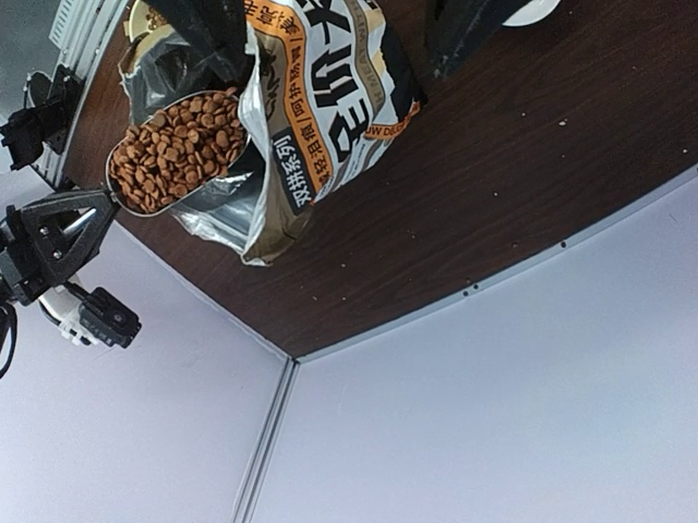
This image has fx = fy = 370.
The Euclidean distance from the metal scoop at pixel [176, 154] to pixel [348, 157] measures 4.7 in.
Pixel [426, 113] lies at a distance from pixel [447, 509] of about 20.3 in.
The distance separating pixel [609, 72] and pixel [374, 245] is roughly 17.0 in.
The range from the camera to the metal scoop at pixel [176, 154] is 8.3 in.
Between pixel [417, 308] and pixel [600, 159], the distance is 16.2 in.
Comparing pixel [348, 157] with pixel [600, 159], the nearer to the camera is pixel [348, 157].
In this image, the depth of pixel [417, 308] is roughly 26.4 in.
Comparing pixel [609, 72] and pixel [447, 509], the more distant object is pixel [447, 509].
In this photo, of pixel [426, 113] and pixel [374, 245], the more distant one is pixel [374, 245].
